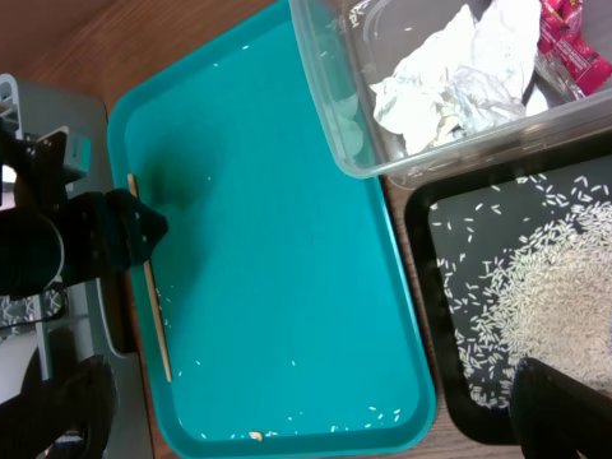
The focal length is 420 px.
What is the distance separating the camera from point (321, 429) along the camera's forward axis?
370 millimetres

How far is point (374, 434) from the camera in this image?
1.137 feet

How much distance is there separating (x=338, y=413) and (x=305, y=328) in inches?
3.10

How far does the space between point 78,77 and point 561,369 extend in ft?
2.038

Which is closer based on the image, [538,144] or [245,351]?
[538,144]

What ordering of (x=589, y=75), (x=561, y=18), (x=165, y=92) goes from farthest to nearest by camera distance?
1. (x=165, y=92)
2. (x=561, y=18)
3. (x=589, y=75)

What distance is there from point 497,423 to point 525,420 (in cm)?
25.4

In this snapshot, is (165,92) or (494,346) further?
(165,92)

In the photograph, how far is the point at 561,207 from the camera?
286mm

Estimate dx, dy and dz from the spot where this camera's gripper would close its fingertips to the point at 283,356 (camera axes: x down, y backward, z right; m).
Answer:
(0.084, -0.294, -0.022)

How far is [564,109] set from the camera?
0.694 feet

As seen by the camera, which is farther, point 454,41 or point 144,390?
point 144,390

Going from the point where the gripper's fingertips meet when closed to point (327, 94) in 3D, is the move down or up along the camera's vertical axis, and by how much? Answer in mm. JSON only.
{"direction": "up", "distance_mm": 122}

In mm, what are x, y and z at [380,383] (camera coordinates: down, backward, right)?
(128, -346, 62)

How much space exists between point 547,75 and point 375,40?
0.144 m

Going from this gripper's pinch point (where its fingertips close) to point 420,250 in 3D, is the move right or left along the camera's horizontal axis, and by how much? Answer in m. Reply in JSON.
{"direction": "right", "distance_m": 0.090}

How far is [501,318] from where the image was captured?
0.993 feet

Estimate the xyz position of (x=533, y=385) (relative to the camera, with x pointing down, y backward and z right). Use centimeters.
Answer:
(3.3, -8.6, 4.8)

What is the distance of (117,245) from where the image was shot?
33.8 cm

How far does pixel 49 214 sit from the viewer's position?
313mm

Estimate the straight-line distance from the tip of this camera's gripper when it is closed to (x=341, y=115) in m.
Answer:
0.215

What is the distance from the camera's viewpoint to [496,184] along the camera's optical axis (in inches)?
12.07

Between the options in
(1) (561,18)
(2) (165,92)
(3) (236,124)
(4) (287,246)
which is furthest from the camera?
(2) (165,92)

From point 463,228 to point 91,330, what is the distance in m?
0.386

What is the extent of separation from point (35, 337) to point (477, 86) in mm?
460

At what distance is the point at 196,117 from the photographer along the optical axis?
1.458 ft

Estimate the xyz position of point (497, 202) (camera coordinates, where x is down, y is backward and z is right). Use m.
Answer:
(-0.020, -0.306, 0.143)
